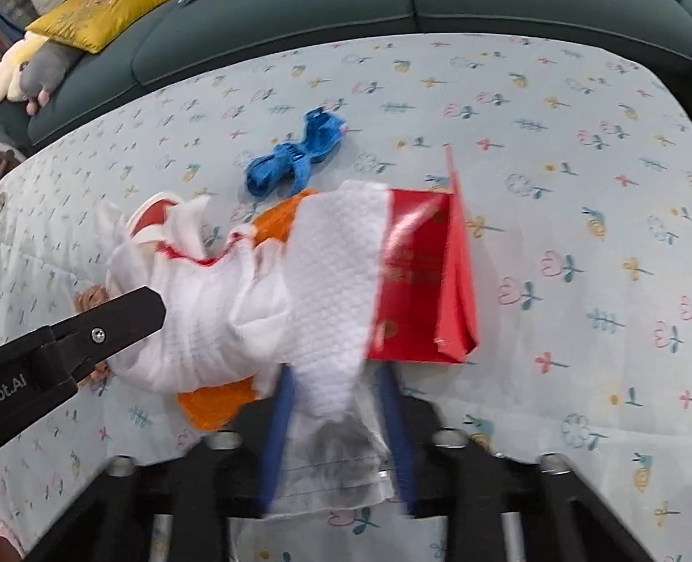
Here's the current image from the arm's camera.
In this picture, how far from the camera is the point at (298, 152)? Reply in plain English.

8 in from the camera.

Camera-wise, the point at (103, 370) or the point at (136, 149), which is closer? Reply in plain English.

Looks like the point at (103, 370).

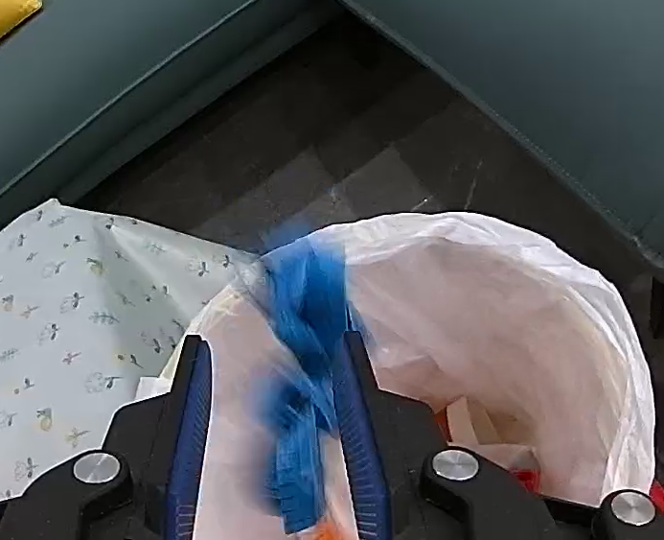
In this picture, how far from the camera is the point at (573, 490)? Reply in plain English.

13 in from the camera.

Camera-wise, the point at (487, 176) or the point at (496, 109), which is closer? Reply in plain English.

Looks like the point at (496, 109).

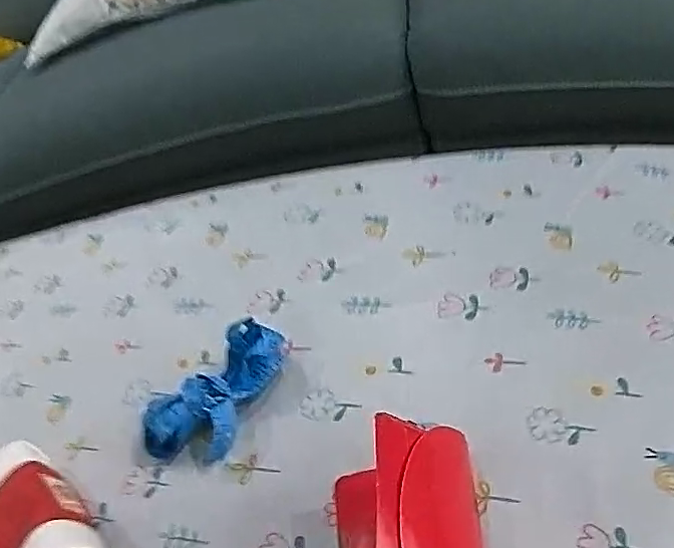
In this picture, how far from the camera is the point at (213, 439)? Reply in plain English.

10 in from the camera.

Camera-wise, the point at (526, 89) or the point at (137, 224), which is closer? Reply in plain English.

Looks like the point at (137, 224).

